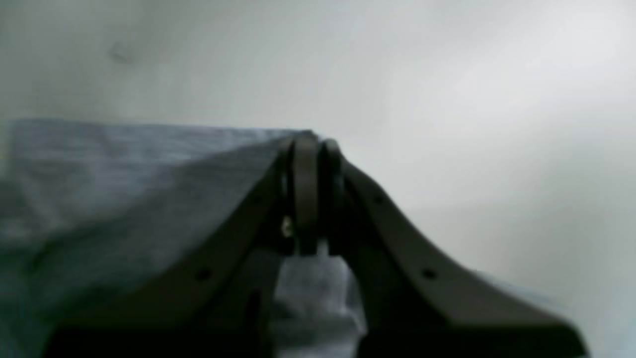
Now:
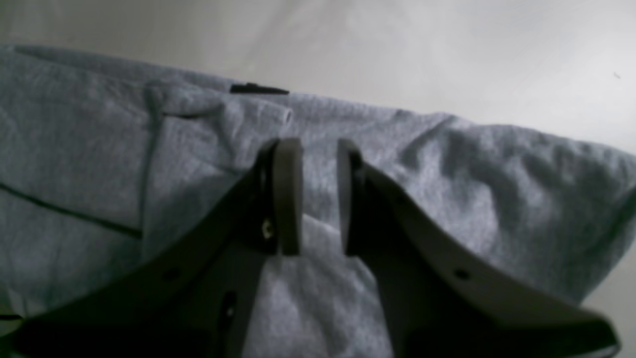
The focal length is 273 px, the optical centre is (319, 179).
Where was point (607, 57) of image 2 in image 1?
[515, 161]
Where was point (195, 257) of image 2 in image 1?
on the gripper
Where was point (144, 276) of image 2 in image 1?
on the gripper
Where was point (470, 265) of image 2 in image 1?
on the gripper
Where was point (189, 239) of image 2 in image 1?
on the gripper
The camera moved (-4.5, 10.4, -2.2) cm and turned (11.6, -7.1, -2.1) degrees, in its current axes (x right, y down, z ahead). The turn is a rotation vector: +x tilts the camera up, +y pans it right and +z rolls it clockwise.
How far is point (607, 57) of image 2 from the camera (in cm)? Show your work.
Same point in image 1: (515, 161)
Lens distortion: too large to triangulate
Depth by eye ≈ 17.0 cm
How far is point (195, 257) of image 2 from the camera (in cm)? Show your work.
Same point in image 1: it moves with the camera, so can't triangulate
Depth by eye ≈ 6.1 cm
